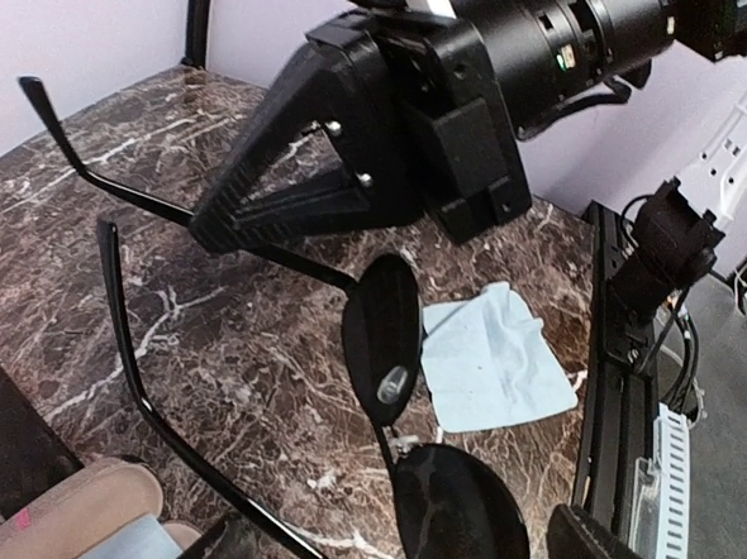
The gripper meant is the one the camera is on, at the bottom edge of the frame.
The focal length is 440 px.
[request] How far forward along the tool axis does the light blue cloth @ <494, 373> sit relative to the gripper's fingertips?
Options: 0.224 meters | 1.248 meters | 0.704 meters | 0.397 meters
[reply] 0.224 meters
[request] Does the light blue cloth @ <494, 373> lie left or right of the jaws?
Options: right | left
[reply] right
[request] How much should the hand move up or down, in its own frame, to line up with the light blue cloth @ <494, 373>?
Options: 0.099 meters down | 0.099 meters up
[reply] 0.099 meters down
